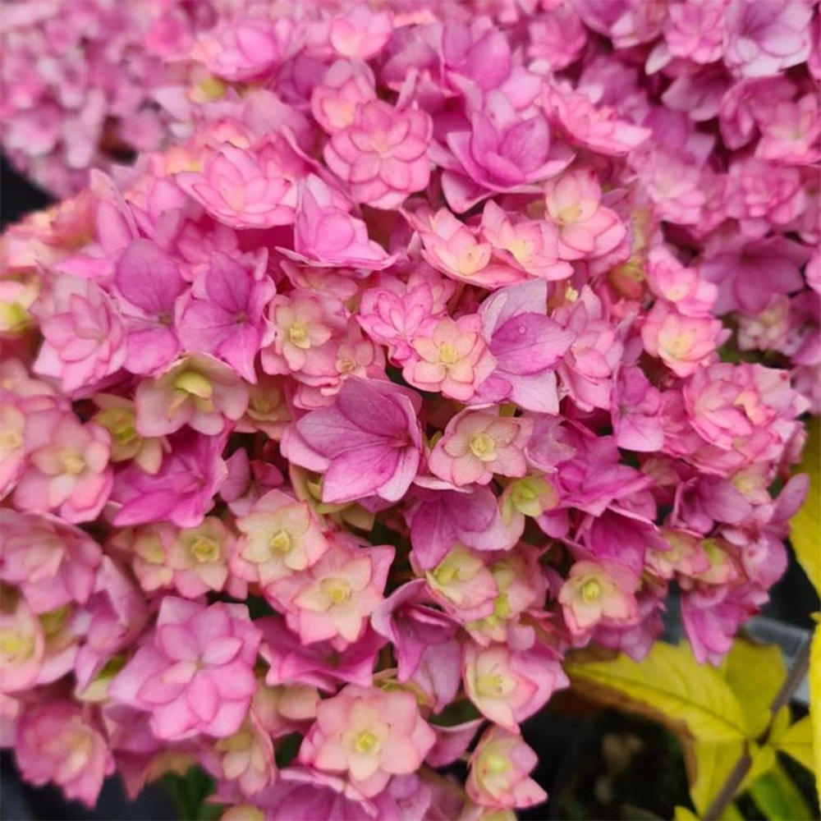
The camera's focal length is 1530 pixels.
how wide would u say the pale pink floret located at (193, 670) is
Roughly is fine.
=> 36 millimeters
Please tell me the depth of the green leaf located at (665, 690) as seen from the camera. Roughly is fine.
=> 453 millimeters
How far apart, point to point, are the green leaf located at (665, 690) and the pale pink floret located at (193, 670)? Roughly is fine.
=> 157 millimeters
